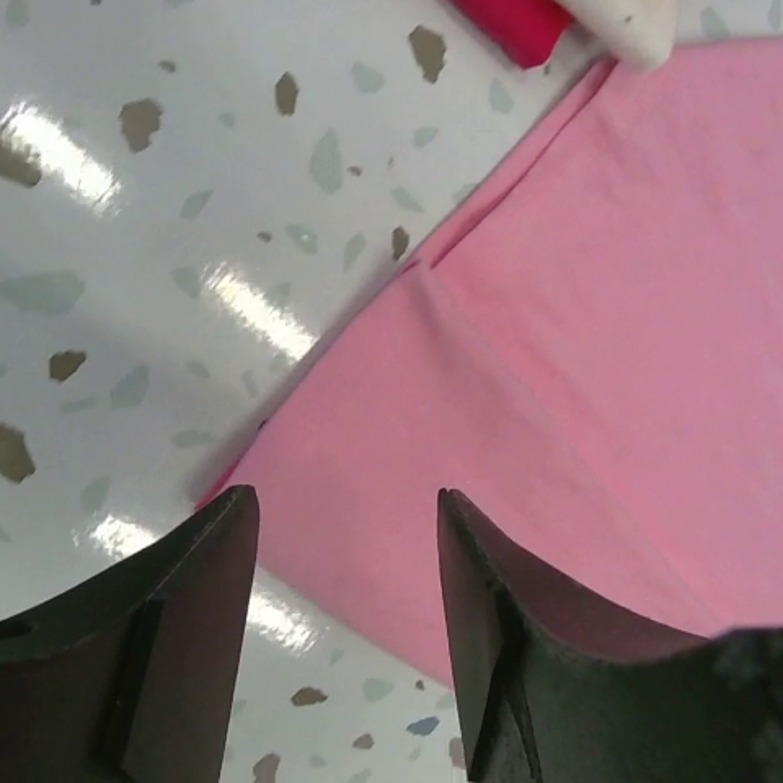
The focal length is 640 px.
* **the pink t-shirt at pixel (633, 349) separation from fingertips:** 20.4 centimeters
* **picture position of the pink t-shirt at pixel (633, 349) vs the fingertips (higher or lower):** higher
